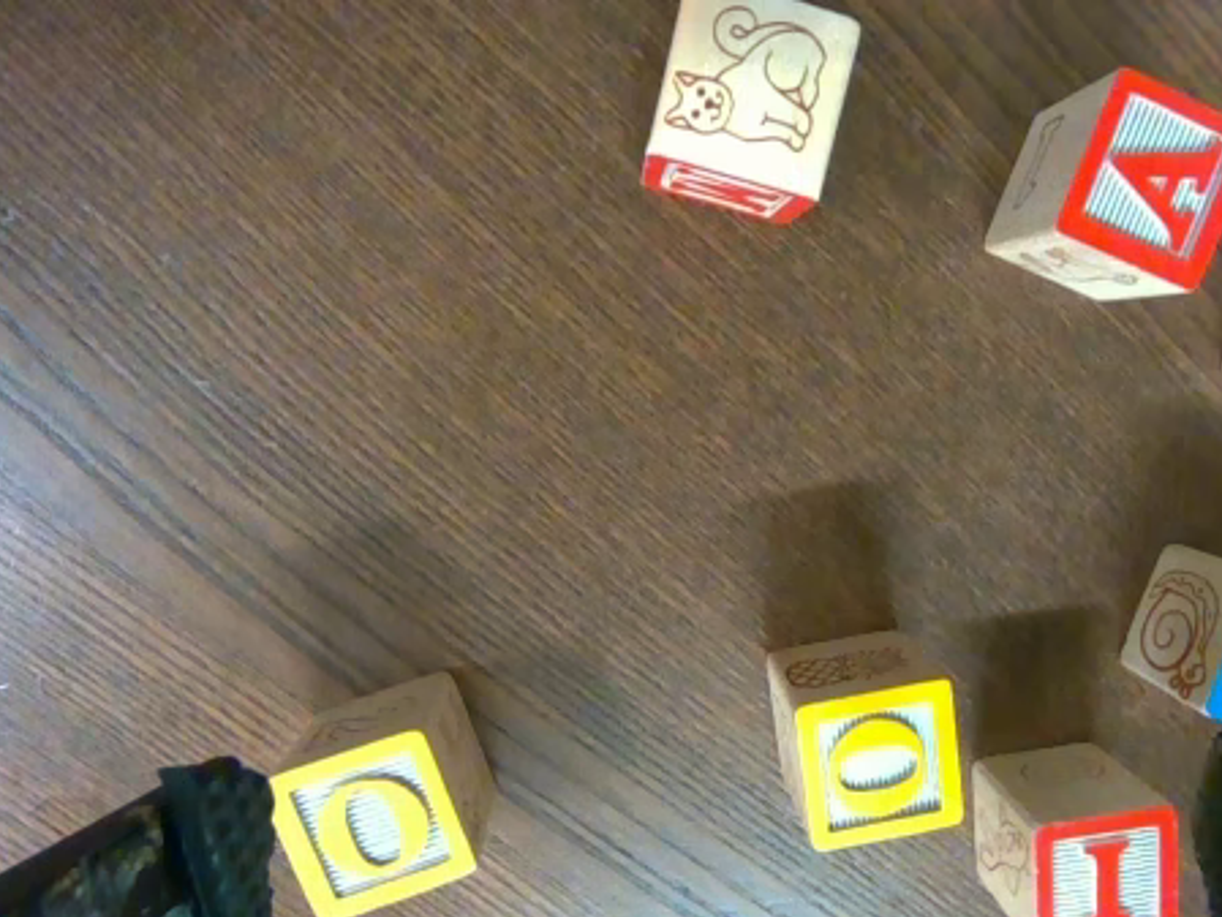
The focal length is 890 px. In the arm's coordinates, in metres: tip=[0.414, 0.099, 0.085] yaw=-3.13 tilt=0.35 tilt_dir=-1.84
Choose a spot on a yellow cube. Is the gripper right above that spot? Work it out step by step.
Yellow cube: at (858, 689)
Going straight down, the gripper lands at: (653, 596)
Offset right in the image: about 0.037 m
Offset up in the image: about -0.011 m
Image right, in the arm's axes = (cos(yaw), sin(yaw)) = (cos(-3.13), sin(-3.13)) = (-1.000, -0.012)
Image up, in the arm's axes = (-sin(yaw), cos(yaw)) = (0.012, -1.000)
Move = offset right * image right + offset up * image up = 0.037 * (-1.000, -0.012) + (-0.011) * (0.012, -1.000) = (-0.037, 0.011) m
New position = tip + move = (0.414, 0.099) + (-0.037, 0.011) = (0.377, 0.110) m
Distance to move = sqrt((-0.037)^2 + 0.011^2) = 0.039 m
Lined up (within 0.02 m)? 0.039 >= 0.02, so no
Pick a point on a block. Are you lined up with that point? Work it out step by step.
Block: at (1130, 167)
Going straight down, the gripper lands at: (653, 596)
Offset right in the image: about 0.083 m
Offset up in the image: about 0.085 m
Image right, in the arm's axes = (cos(yaw), sin(yaw)) = (cos(-3.13), sin(-3.13)) = (-1.000, -0.012)
Image up, in the arm's axes = (-sin(yaw), cos(yaw)) = (0.012, -1.000)
Move = offset right * image right + offset up * image up = 0.083 * (-1.000, -0.012) + 0.085 * (0.012, -1.000) = (-0.082, -0.086) m
New position = tip + move = (0.414, 0.099) + (-0.082, -0.086) = (0.332, 0.013) m
Distance to move = sqrt((-0.082)^2 + (-0.086)^2) = 0.119 m
Lined up (within 0.02 m)? 0.119 >= 0.02, so no
